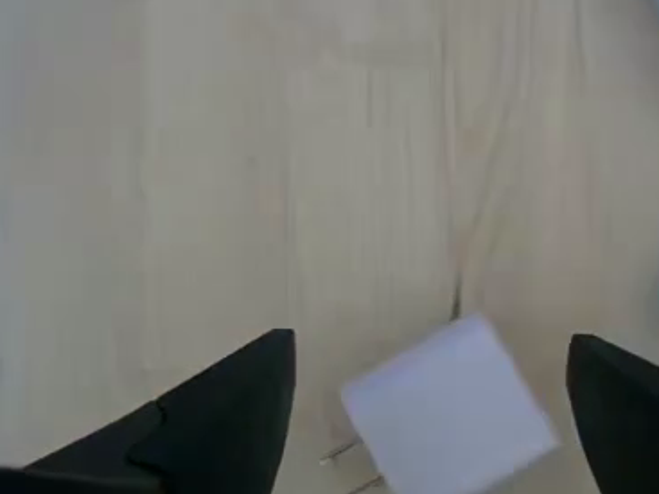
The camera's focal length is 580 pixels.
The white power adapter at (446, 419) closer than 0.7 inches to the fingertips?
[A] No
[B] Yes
A
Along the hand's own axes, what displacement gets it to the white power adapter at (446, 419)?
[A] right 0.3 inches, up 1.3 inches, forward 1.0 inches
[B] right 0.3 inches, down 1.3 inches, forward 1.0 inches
B
